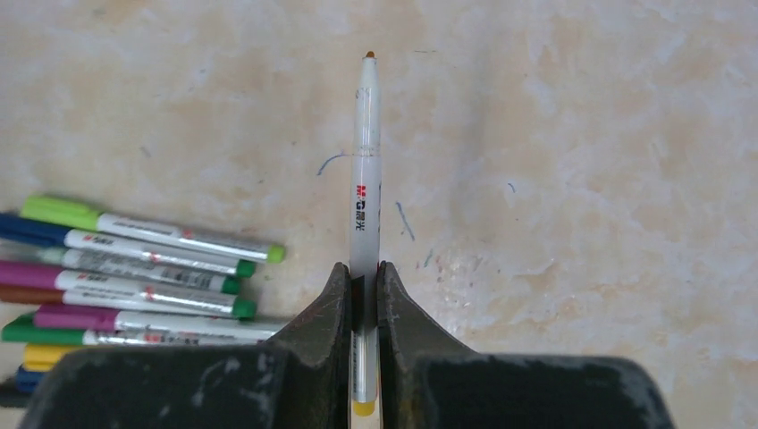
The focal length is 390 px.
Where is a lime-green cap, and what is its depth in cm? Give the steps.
Position in the image: (46, 209)
Edge pixels: (24, 204), (97, 219)
Size in the image = √((97 − 24)² + (219 − 204)²) = 75 px
True size ≈ 3.8 cm
Depth = focal length × true size / size in the image = 390 × 3.8 / 75 = 19.8 cm
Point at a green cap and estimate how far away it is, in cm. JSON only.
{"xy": [243, 308], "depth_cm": 20.4}
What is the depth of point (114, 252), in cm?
20.6
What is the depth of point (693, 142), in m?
0.234
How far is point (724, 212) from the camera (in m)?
0.235
